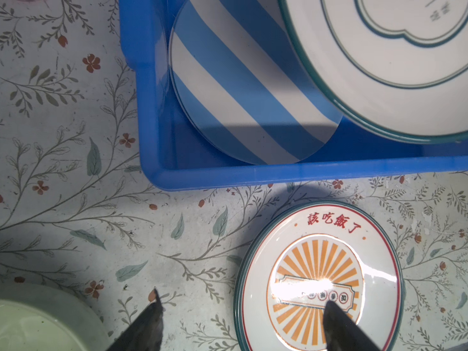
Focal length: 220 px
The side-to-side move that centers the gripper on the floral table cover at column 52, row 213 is 7 inches to the left.
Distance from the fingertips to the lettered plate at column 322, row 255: 8 inches.
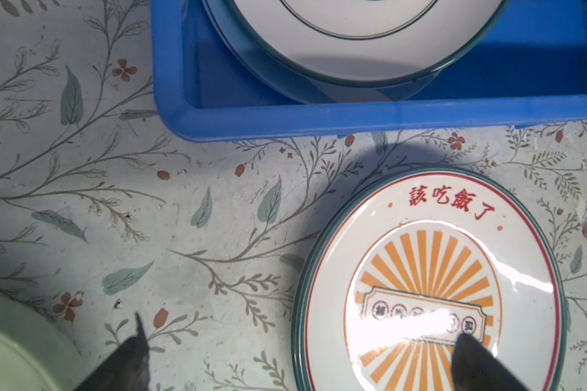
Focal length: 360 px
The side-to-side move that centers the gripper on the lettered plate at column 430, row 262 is 4 inches to the right.
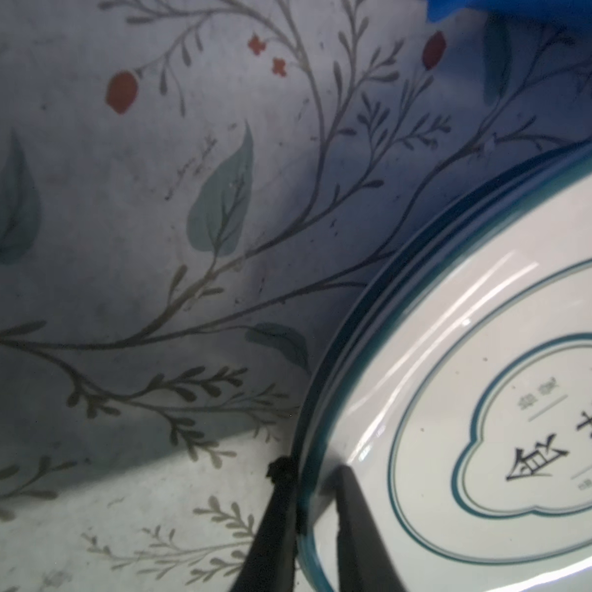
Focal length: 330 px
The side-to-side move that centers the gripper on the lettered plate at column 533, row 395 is 3 inches to the right.
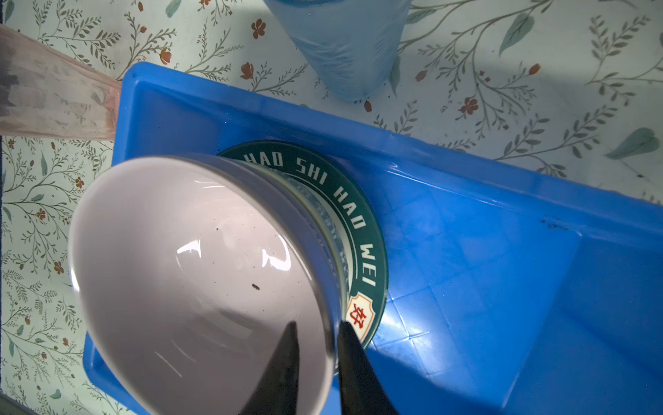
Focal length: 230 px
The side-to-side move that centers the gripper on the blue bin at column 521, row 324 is 7 inches to the right.
